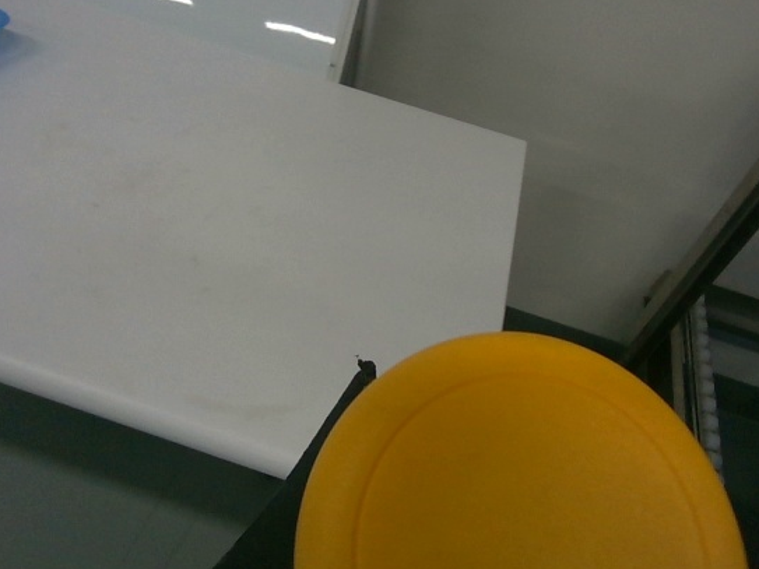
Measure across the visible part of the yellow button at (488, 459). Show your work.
Real size: about 5.1 cm
Opposite edges: (317, 459), (707, 459)
Apparent size = 707 - 317 = 390 px
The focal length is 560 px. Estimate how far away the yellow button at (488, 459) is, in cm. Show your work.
Depth = focal length * real size / apparent size = 560 * 5.1 / 390 = 7.3 cm
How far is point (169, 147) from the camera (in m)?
0.55
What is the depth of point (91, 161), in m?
0.51
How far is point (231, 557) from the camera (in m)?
0.09
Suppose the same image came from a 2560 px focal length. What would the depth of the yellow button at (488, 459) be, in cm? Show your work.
Depth = focal length * real size / apparent size = 2560 * 5.1 / 390 = 33.5 cm
